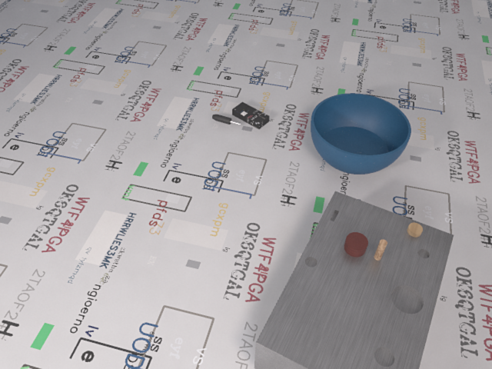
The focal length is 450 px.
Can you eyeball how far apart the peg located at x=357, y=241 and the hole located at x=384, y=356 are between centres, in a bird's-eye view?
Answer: approximately 0.12 metres
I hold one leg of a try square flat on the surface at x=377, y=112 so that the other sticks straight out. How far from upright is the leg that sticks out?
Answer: approximately 77°
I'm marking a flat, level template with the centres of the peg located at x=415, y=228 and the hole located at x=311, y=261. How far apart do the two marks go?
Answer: approximately 0.12 metres
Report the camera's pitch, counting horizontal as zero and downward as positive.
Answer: approximately 48°
